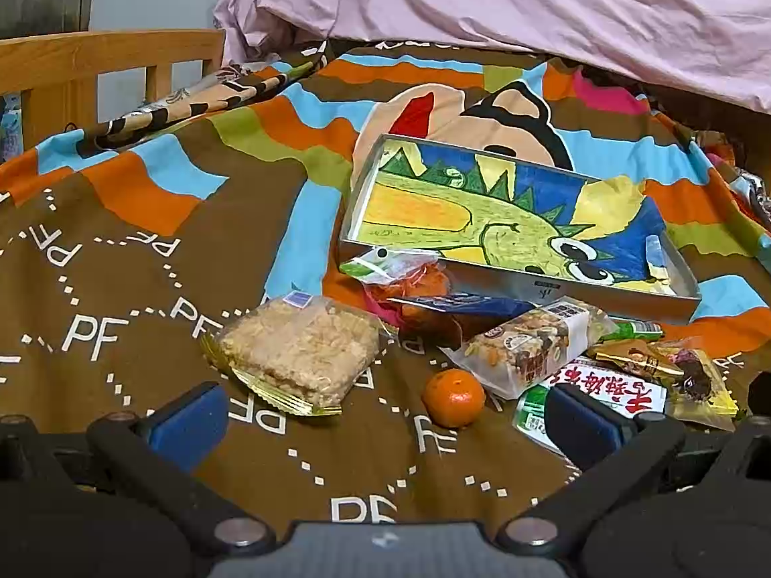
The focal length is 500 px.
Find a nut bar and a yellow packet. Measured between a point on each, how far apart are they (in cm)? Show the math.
Nut bar: at (530, 345), depth ≈ 29.6 cm
Yellow packet: at (694, 380), depth ≈ 29.6 cm
Difference across the image ≈ 13.1 cm
Depth difference = 29.6 - 29.6 = 0.0 cm
Distance = sqrt(difference across the image^2 + depth difference^2) = sqrt(13.1^2 + 0.0^2) = 13.1 cm
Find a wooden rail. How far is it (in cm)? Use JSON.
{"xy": [15, 69], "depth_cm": 36.0}
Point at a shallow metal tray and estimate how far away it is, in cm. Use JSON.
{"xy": [617, 297], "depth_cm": 41.3}
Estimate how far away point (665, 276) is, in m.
0.48
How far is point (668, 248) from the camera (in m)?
0.49
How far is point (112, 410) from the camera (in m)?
0.19
